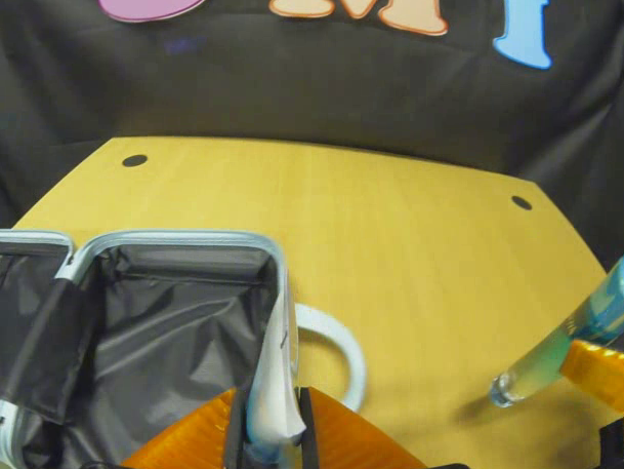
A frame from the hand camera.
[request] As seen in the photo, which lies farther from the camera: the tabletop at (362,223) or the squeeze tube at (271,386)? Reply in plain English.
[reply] It's the tabletop.
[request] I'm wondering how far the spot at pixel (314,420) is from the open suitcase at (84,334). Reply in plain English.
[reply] Estimated: 273mm.
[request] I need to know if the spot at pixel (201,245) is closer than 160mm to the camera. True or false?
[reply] false
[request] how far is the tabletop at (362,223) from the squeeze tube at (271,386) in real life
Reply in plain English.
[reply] Around 417mm, point to point.
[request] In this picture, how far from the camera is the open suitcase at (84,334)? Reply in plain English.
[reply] Looks like 253mm.
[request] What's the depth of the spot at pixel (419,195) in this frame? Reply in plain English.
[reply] Approximately 605mm.
